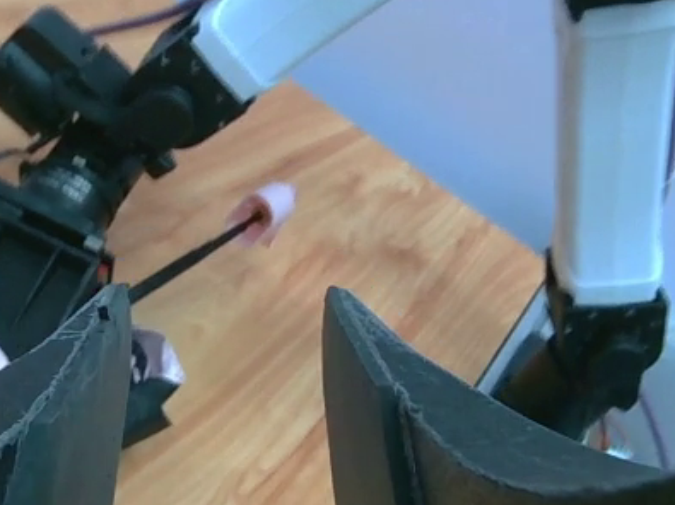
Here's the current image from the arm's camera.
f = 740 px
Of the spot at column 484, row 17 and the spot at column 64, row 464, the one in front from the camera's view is the spot at column 64, row 464.
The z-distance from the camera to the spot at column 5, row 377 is nine centimetres.
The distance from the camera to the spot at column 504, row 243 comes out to seventy-nine centimetres.
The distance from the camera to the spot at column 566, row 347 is fifty-one centimetres.
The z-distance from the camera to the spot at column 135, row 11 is eighty-three centimetres.
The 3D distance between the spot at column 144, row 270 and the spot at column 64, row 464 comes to forty-five centimetres.
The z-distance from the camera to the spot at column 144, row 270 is fifty-three centimetres.
